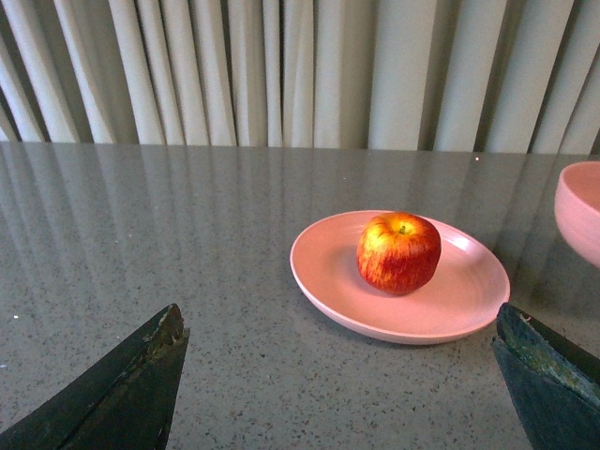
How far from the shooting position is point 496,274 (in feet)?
1.107

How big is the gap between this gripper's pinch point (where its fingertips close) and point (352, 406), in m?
0.170

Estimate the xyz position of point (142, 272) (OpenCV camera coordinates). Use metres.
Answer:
(-0.156, 0.041, 0.369)

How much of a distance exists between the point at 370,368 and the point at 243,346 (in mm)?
96

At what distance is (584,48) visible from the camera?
614mm

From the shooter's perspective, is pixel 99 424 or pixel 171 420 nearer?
pixel 99 424

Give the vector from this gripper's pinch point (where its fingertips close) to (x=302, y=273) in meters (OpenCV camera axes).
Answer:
(-0.007, 0.017, 0.239)

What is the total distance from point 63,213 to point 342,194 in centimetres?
37.6

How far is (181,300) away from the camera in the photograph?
1.092 feet

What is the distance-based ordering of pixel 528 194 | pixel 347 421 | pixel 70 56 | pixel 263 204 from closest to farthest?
1. pixel 347 421
2. pixel 263 204
3. pixel 528 194
4. pixel 70 56

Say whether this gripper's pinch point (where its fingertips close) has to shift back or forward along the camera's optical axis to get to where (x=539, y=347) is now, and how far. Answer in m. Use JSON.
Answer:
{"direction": "back", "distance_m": 0.021}

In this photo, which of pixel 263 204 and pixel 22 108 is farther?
pixel 22 108

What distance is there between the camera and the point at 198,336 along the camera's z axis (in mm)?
295

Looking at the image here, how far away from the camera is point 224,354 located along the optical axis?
27.8 cm

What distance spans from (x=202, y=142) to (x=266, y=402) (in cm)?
59.2

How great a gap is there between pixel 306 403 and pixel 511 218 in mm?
389

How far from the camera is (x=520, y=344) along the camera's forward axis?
0.087 m

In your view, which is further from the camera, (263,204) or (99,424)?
(263,204)

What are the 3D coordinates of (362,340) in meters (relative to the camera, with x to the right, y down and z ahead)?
(0.049, 0.086, 0.293)

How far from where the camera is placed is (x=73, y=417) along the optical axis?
2.44 inches

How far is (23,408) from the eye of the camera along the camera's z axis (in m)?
0.238

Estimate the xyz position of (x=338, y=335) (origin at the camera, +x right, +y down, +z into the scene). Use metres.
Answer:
(0.031, 0.083, 0.298)

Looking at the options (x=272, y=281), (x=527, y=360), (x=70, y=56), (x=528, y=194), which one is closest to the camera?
(x=527, y=360)

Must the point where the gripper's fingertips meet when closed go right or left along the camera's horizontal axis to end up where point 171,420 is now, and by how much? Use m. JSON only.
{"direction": "left", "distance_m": 0.041}

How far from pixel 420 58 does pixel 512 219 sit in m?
0.332

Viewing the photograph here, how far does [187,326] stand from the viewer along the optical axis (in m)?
0.302

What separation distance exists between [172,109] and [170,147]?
0.239 feet
